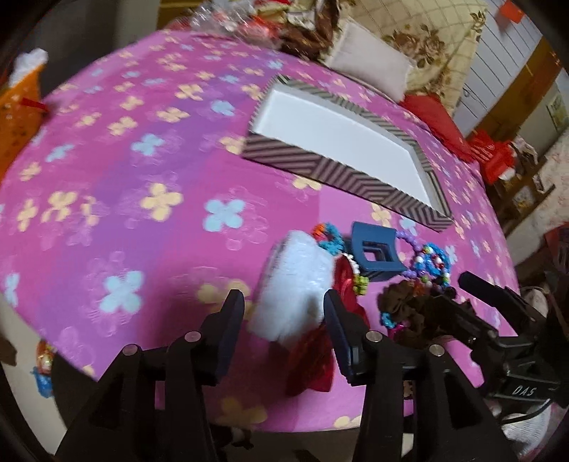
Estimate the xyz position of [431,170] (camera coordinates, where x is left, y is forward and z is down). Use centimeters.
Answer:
(-28.4, 34.0, -13.3)

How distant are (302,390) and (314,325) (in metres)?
0.045

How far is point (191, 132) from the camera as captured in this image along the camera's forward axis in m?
0.228

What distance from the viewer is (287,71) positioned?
1.432 ft

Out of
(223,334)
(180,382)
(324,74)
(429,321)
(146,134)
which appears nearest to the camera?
(180,382)

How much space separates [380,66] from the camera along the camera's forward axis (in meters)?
0.691

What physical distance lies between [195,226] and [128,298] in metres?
0.083

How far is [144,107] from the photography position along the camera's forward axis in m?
0.229

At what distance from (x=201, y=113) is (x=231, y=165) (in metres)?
0.114

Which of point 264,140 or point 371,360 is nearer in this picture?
point 371,360

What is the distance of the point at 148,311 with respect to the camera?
5.21 inches

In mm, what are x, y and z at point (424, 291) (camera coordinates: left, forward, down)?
(-166, 218, 63)

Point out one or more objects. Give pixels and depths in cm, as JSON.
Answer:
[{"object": "white fluffy scrunchie", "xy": [295, 284], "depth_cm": 14.4}]

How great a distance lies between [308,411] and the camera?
13.2cm

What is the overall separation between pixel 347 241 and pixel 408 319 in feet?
0.324

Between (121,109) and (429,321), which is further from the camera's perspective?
(121,109)

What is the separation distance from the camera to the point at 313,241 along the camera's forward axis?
164 mm

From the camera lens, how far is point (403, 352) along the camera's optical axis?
0.068 metres
